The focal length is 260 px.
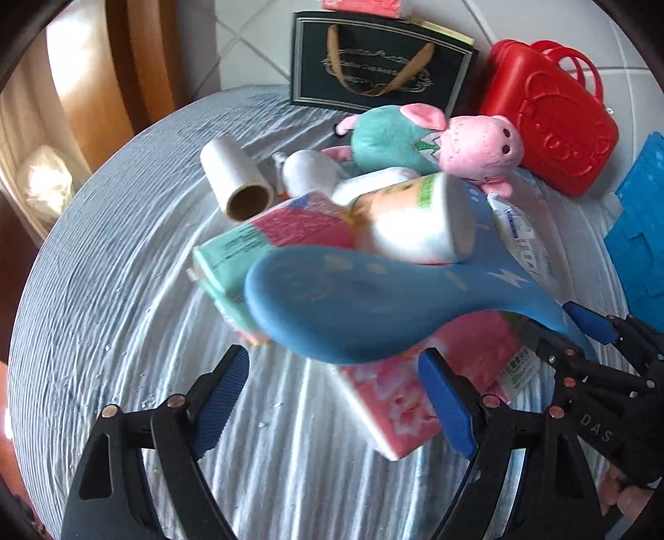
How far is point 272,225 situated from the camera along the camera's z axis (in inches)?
5.14

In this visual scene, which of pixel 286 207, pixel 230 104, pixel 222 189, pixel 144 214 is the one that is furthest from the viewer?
pixel 230 104

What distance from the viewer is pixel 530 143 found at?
28.8cm

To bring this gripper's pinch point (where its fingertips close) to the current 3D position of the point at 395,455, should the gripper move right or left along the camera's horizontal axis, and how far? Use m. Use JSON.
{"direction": "right", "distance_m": 0.033}

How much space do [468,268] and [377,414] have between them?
0.09m

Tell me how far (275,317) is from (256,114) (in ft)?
1.31

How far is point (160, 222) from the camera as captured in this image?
0.703 ft

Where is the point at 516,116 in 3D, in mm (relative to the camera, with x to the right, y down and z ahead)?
(297, -263, 263)

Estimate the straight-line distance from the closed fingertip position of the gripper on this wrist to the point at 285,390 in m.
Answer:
0.06

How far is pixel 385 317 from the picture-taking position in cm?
9.3

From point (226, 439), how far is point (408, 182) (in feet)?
0.64

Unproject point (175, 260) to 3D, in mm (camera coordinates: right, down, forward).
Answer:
(-140, -19, 199)

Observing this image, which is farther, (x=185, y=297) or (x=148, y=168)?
(x=148, y=168)

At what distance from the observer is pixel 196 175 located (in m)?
0.26

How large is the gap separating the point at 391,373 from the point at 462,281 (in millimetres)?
58

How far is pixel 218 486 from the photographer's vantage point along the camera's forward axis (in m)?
0.12

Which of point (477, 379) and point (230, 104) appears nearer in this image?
point (477, 379)

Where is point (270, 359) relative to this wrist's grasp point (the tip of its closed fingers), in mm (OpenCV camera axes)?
(-42, 19, 38)

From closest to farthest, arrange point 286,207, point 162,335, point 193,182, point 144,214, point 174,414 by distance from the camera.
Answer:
point 174,414
point 286,207
point 162,335
point 144,214
point 193,182

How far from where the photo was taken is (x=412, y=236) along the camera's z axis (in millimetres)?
123

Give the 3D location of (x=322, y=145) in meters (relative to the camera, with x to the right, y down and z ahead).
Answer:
(-0.012, -0.175, 0.297)

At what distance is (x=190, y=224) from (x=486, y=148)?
271 millimetres

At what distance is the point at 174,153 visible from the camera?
0.28 m

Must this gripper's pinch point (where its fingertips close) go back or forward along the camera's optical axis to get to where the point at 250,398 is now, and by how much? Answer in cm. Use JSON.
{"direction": "forward", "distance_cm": 2.3}

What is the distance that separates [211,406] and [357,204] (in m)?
0.13

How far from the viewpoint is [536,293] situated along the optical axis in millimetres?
122
